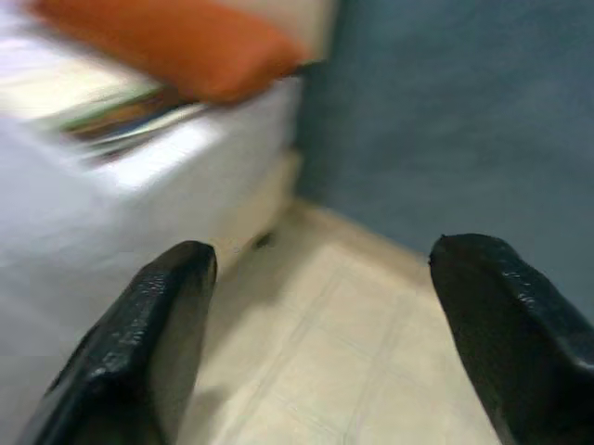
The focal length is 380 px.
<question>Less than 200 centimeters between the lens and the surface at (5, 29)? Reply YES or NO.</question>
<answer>YES</answer>
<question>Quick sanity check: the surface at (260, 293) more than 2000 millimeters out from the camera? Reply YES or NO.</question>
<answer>NO</answer>
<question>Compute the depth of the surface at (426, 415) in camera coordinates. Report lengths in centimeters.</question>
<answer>80.5 centimeters</answer>
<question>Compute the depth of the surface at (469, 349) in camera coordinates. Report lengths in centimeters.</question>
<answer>8.2 centimeters</answer>
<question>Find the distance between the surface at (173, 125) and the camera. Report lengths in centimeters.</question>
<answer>57.6 centimeters</answer>
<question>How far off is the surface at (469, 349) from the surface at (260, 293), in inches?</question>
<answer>34.5 inches</answer>
